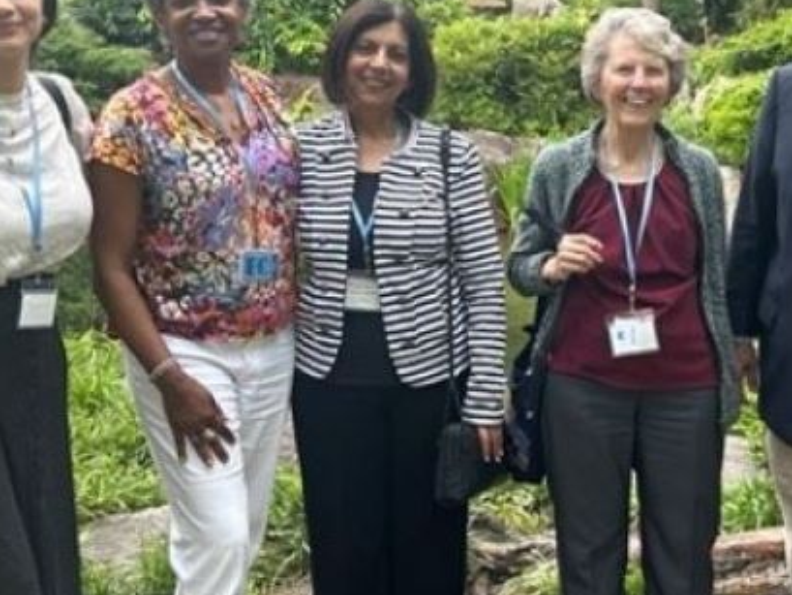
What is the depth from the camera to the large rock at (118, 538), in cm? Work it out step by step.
Edges: (81, 548), (166, 532)
Actual size across the line of sight ≈ 26.5 cm
Size in pixels = √((166 − 81)² + (548 − 532)²) = 86 px
Focal length ≈ 1410 px
Depth = focal length × actual size / size in pixels = 1410 × 26.5 / 86 = 434.5 cm
